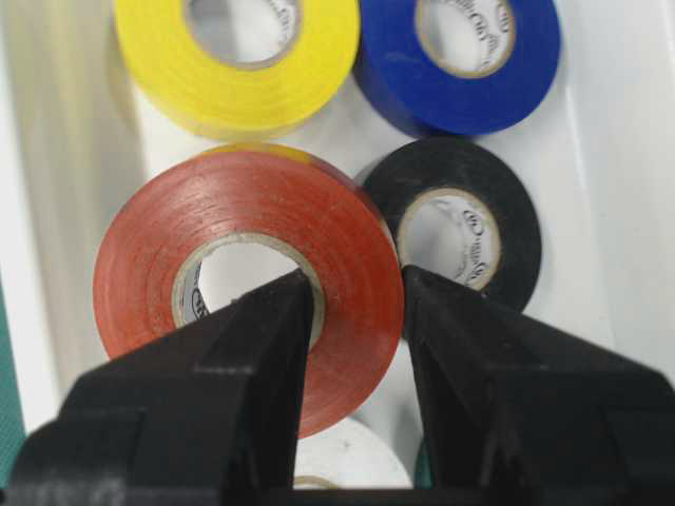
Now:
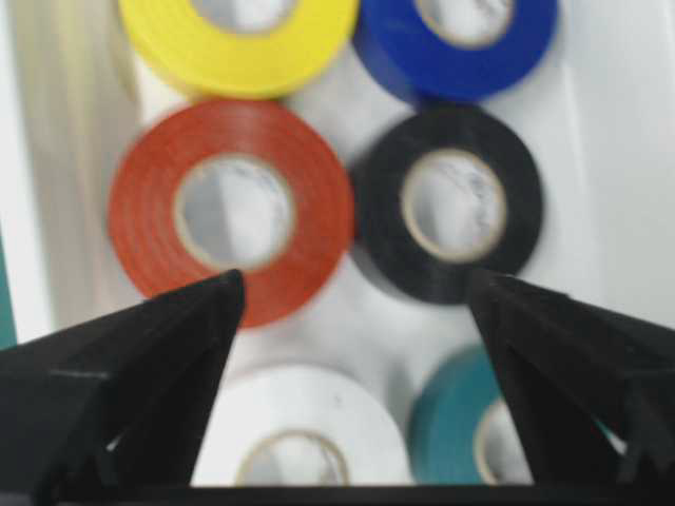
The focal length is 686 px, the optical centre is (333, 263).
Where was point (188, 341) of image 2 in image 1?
on the gripper
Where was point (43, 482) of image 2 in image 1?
on the gripper
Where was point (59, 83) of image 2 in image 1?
[60, 121]
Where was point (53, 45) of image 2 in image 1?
[54, 82]
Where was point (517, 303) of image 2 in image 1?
on the gripper
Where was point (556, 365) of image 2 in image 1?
on the gripper
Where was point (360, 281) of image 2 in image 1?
hidden
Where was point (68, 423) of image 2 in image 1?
on the gripper
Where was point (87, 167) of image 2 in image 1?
[88, 204]
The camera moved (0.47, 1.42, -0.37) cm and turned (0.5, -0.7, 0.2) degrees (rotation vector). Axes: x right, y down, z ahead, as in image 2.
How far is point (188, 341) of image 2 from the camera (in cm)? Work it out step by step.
Match in image 1: it moves with the camera, so can't triangulate
Depth by eye ≈ 11.8 cm
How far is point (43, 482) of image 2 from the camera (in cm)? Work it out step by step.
Match in image 1: it moves with the camera, so can't triangulate
Depth by eye ≈ 8.0 cm
